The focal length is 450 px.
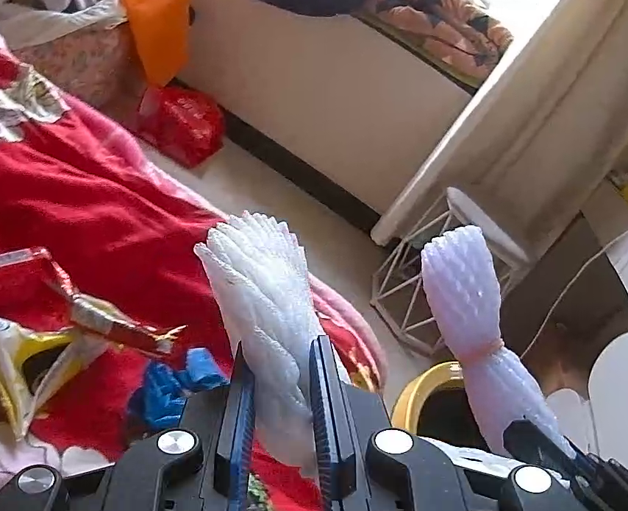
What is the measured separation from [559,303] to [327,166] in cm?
100.0

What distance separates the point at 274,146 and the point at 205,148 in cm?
30.1

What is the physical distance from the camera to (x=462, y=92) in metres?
1.37

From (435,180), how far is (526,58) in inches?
17.89

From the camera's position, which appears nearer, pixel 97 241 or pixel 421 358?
pixel 97 241

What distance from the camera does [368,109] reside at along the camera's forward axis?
58.99 inches

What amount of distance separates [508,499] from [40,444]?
0.780 ft

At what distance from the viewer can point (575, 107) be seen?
1188 mm

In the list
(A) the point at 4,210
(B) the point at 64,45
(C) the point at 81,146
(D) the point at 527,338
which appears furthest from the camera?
(D) the point at 527,338

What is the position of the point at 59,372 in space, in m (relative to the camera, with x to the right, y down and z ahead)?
(-0.150, 0.070, 0.233)

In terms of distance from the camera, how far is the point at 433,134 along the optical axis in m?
1.46

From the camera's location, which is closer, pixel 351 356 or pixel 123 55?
pixel 351 356

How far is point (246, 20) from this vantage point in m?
1.47

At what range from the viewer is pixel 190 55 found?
5.191 feet

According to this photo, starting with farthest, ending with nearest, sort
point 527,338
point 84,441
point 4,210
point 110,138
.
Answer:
1. point 527,338
2. point 110,138
3. point 4,210
4. point 84,441

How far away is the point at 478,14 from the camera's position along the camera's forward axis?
126.3cm

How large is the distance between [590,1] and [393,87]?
0.73m

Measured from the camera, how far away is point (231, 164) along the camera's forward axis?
1588mm

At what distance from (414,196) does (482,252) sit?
110.2 cm

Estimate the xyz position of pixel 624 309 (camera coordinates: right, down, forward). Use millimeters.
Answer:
(1162, 202, 1390)

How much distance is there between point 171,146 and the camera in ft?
4.70

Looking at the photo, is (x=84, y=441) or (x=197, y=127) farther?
(x=197, y=127)

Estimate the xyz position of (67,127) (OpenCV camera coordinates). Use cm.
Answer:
(-25.0, -13.1, 40.1)
